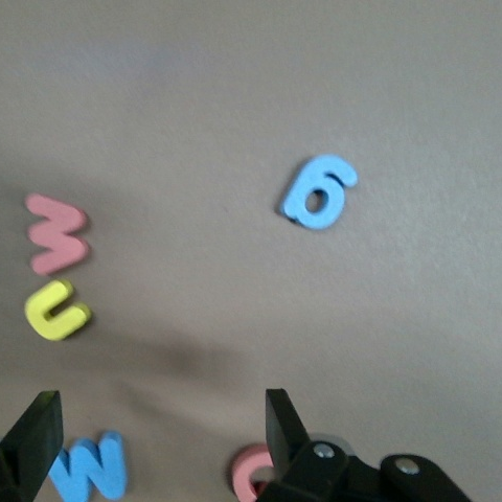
Query: If this image is rotated 90 degrees clockwise, would the pink zigzag letter @ x=64, y=217 end up above or below the gripper? Return JSON.
Result: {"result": "above"}
Query: Suppose the pink zigzag letter @ x=64, y=217 was the goal and the gripper had been traveling to the left as the camera sees it. Has it overshot or stopped short? Return JSON.
Result: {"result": "stopped short"}
